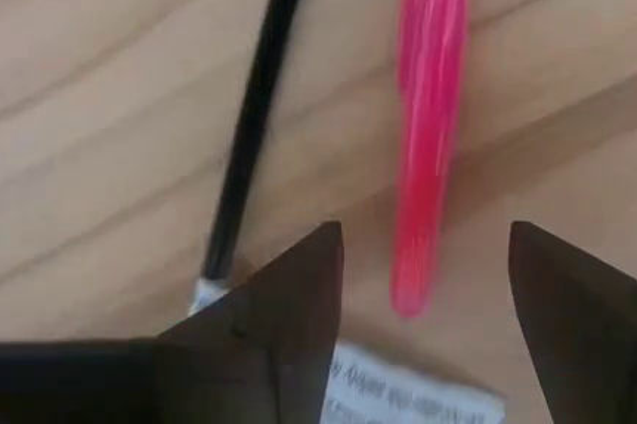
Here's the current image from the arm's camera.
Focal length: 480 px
the white printed card located at (404, 387) offset left or right of the jaws	5 mm left
remaining stroke from the jaw tips to the white printed card located at (404, 387)	7 mm
gripper advance needed to reach the pink marker located at (427, 127)	17 mm
the white printed card located at (404, 387) height off gripper centerline, wrist view	51 mm down
